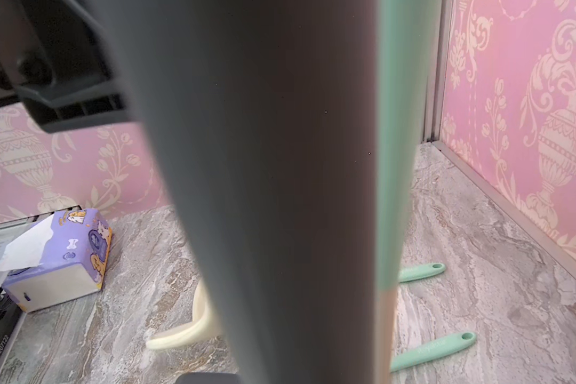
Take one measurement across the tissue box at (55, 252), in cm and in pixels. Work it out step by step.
Physical size: about 12.1 cm
Edges: (45, 219), (69, 299)
Size in the image = sqrt((69 - 45)^2 + (299 - 219)^2) = 84 px
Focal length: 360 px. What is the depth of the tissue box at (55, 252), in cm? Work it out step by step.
Depth = focal length * physical size / size in the image = 360 * 12.1 / 84 = 51.9 cm
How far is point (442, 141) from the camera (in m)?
0.773
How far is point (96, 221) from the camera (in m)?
0.566
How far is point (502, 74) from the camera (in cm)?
54.8
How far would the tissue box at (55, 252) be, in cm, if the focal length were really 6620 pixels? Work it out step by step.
Depth = focal length * physical size / size in the image = 6620 * 12.1 / 84 = 953.6 cm
